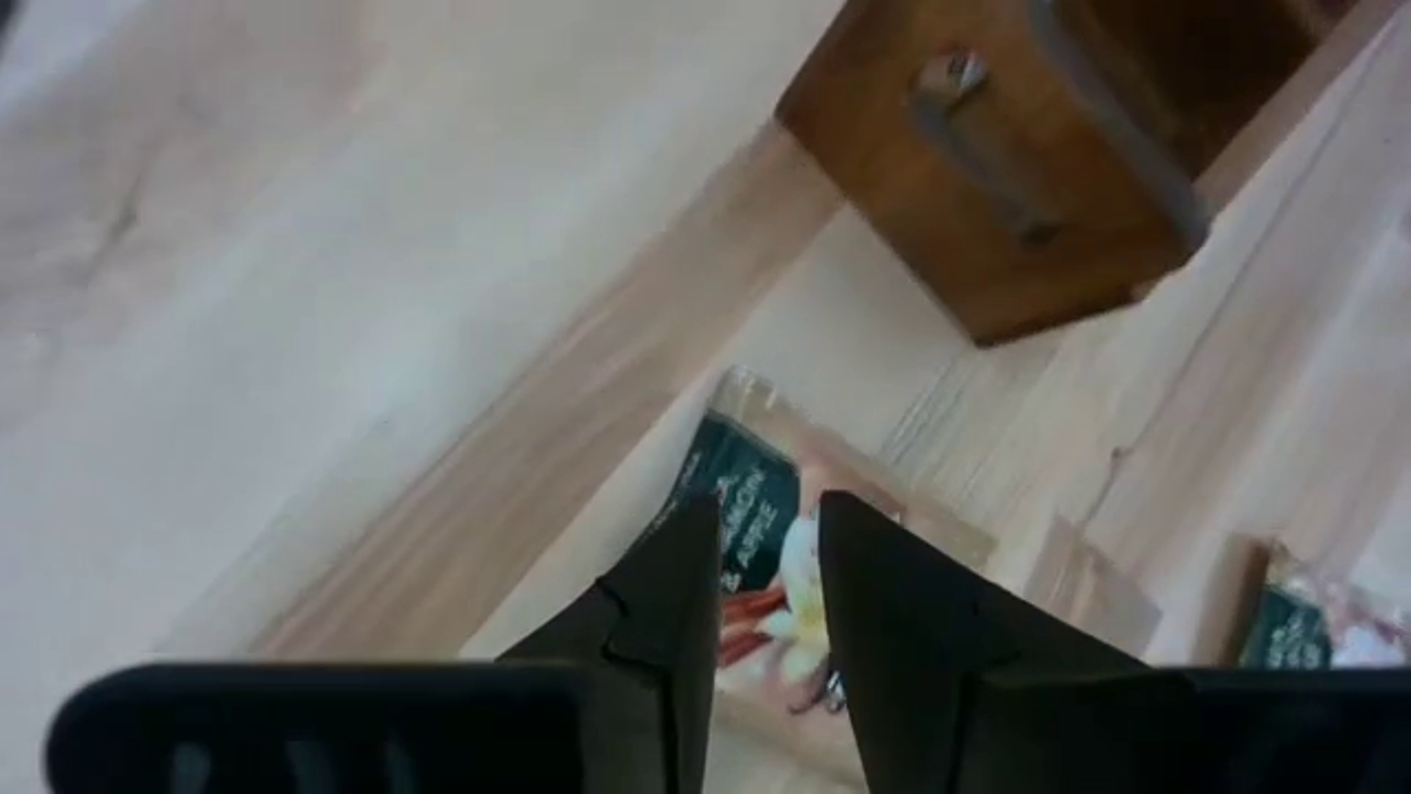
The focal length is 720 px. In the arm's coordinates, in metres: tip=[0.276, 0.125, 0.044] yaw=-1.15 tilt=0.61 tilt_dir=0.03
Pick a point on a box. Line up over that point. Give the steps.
Box: pixel (748, 490)
Where the gripper would land: (701, 538)
Error right in the picture ≈ 0.010 m
Error up in the picture ≈ 0.010 m
Picture right, in the arm's axes = (cos(yaw), sin(yaw)) = (cos(-1.15), sin(-1.15)) = (0.408, -0.913)
Picture up, in the arm's axes = (-sin(yaw), cos(yaw)) = (0.913, 0.408)
Move = error right · picture right + error up · picture up = 0.010 · (0.408, -0.913) + 0.010 · (0.913, 0.408) = (0.013, -0.005) m
New position = tip + move = (0.276, 0.125) + (0.013, -0.005) = (0.289, 0.120) m
Distance to move = √(0.013² + (-0.005)²) = 0.014 m
Lined up before moving (within 0.02 m)? 0.014 < 0.02, so yes
